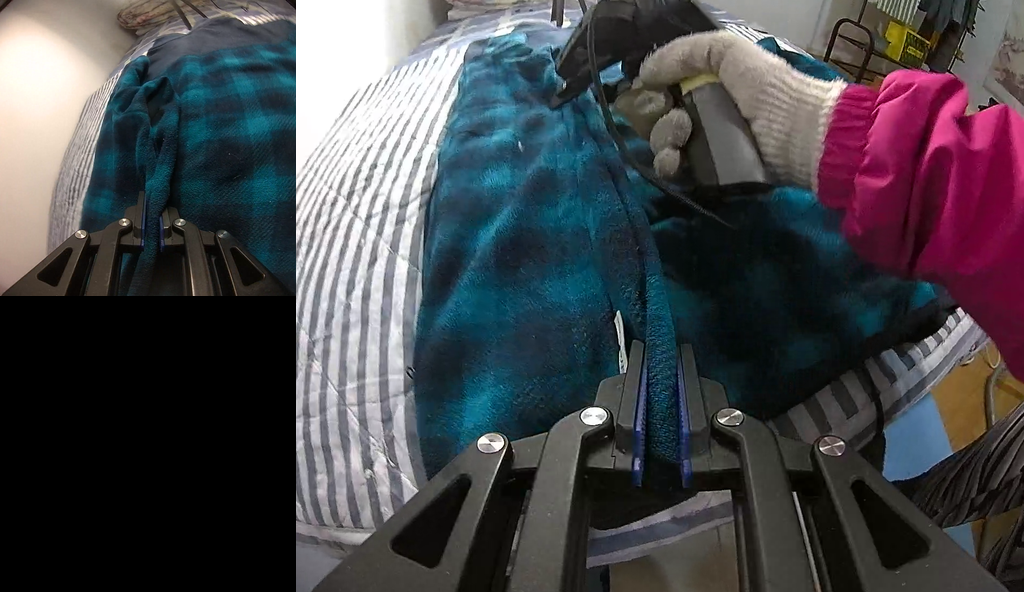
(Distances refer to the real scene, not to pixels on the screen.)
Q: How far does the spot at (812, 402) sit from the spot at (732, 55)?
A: 18.1 cm
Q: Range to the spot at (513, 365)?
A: 12.8 cm
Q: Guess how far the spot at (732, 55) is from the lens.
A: 11.6 cm
